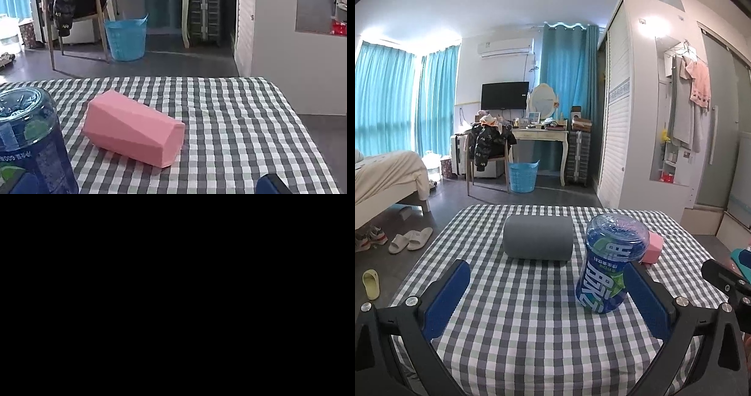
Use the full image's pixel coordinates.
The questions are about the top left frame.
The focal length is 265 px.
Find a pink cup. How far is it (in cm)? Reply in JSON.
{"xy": [133, 129], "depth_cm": 25.8}
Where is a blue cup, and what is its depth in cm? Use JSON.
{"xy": [28, 148], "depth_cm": 17.5}
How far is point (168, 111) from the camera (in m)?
0.372
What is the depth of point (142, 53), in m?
2.154
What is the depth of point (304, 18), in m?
1.009
